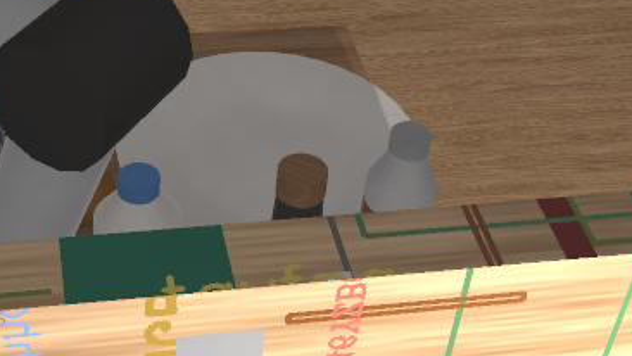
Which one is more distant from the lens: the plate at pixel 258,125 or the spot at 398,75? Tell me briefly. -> The farther one is the spot at 398,75.
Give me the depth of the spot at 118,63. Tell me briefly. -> I'd estimate 59.7 cm.
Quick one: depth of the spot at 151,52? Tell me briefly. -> Estimated at 61.6 cm.
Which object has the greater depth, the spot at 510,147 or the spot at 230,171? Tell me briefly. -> The spot at 510,147, I'd say.
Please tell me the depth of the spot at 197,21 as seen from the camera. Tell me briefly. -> Somewhere near 243.5 cm.
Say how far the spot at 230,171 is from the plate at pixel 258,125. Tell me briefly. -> About 7.0 cm, straight-line.
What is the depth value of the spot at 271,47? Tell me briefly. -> Approximately 120.8 cm.
